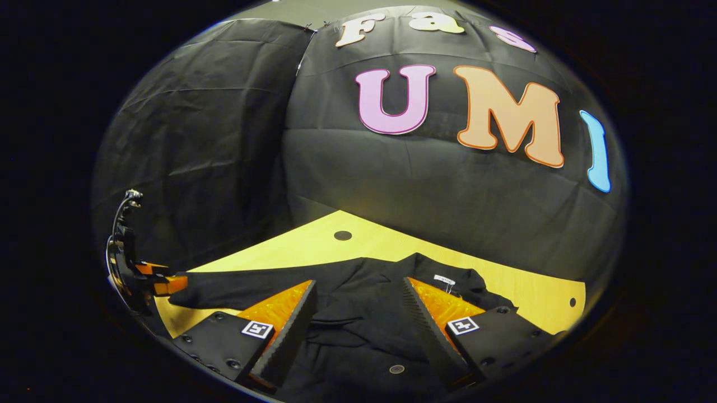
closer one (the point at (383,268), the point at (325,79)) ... The point at (383,268)
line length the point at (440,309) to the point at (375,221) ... 62.9cm
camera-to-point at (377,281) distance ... 36.8cm
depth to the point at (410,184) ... 57.4cm
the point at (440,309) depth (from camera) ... 8.8cm
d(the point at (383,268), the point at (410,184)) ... 32.7cm
